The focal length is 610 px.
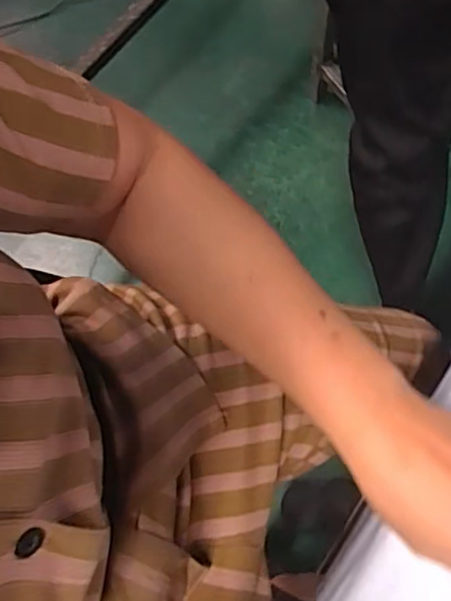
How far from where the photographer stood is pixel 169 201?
0.340 metres

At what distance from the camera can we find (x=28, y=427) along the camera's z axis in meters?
0.273

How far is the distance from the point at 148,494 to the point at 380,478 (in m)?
0.150

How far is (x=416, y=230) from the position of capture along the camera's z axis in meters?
0.948

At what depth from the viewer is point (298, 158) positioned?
1.306 meters

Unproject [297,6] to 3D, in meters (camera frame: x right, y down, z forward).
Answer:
(0.184, -0.753, 1.469)

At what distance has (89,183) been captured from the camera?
0.303m

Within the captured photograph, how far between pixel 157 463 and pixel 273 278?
5.86 inches

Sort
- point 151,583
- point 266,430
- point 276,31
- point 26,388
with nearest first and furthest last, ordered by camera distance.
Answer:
point 26,388, point 151,583, point 266,430, point 276,31

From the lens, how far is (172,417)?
1.418 ft

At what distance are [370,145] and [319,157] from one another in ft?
1.467

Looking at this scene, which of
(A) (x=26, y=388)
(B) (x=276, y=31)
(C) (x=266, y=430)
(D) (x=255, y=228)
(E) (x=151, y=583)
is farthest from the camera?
(B) (x=276, y=31)

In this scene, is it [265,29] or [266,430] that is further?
[265,29]

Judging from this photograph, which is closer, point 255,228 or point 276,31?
point 255,228

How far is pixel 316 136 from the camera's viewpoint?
1.326 m

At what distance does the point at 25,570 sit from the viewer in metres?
0.270

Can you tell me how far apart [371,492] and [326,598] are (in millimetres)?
113

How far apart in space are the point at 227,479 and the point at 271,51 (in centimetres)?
115.1

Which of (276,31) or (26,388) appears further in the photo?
(276,31)

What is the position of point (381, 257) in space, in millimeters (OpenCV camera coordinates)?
(266, -76, 1011)

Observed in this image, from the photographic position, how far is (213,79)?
1371 mm

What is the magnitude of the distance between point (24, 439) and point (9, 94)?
0.466 feet

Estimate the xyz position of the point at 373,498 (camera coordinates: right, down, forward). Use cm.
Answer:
(7.5, 9.6, 31.1)
